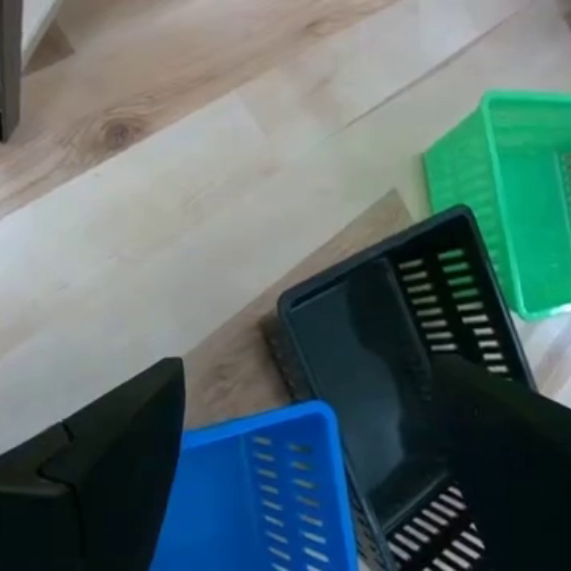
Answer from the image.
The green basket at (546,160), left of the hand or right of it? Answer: right
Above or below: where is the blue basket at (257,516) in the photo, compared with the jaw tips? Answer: below
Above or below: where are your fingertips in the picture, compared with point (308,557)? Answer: above
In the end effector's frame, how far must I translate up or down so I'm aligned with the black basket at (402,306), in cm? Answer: down by 4.8 cm
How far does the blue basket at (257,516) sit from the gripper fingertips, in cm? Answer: 14.7 cm
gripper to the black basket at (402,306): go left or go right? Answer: right
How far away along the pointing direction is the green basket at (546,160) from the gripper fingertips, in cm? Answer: 26.6 cm
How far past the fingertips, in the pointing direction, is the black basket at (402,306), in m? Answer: 0.164 m
